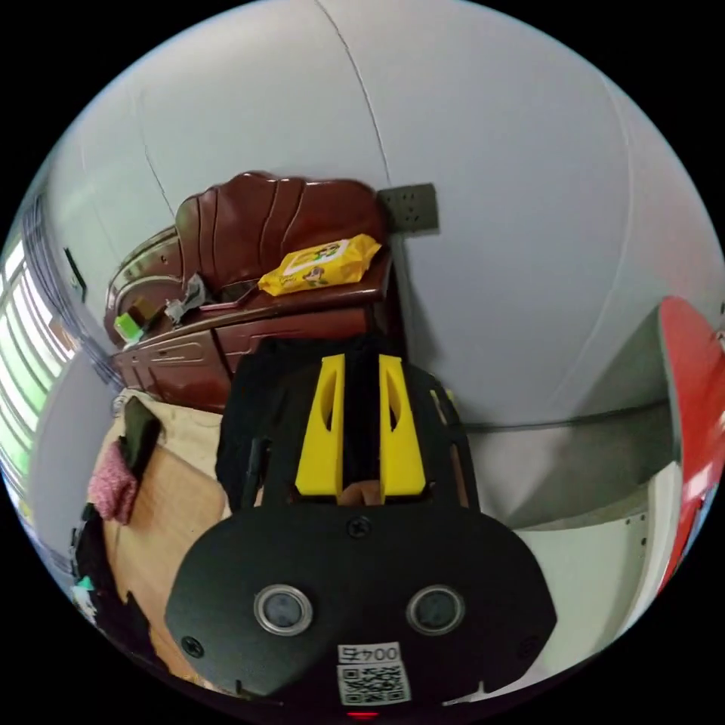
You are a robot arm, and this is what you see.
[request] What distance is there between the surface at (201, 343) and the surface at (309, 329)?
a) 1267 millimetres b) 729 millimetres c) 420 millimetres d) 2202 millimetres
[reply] c)
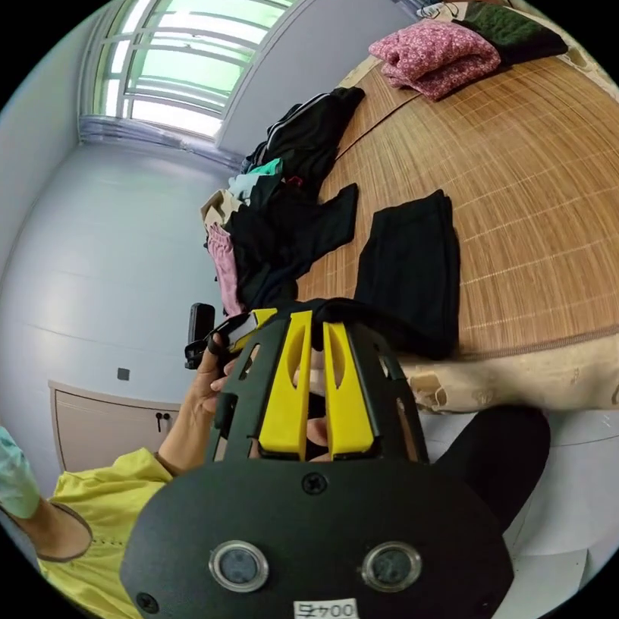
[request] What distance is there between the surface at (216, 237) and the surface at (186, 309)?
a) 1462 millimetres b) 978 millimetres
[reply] a)
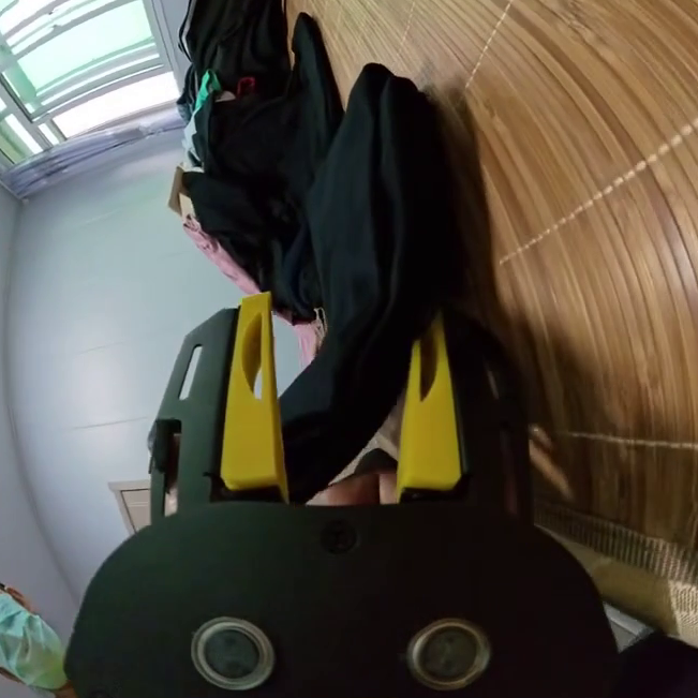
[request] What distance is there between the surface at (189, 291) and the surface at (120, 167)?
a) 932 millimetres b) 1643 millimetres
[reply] b)
